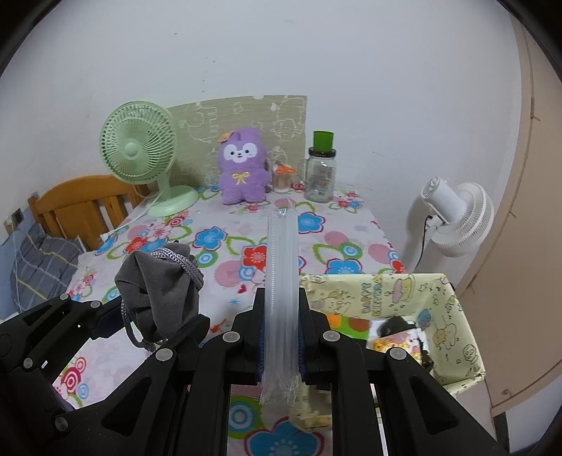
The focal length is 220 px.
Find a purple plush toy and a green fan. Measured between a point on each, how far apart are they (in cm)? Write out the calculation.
Purple plush toy: pixel (242, 168), depth ≈ 53.2 cm
Green fan: pixel (139, 147), depth ≈ 37.6 cm
Gap across the image ≈ 22.0 cm
Depth gap = 53.2 - 37.6 = 15.6 cm
Total distance = √(gap across the image² + depth gap²) = √(22.0² + 15.6²) = 27.0 cm
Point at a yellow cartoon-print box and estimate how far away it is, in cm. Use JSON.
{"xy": [439, 298], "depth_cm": 21.4}
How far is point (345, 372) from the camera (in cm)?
5.8
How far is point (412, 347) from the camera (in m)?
0.174
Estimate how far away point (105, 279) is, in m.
0.341
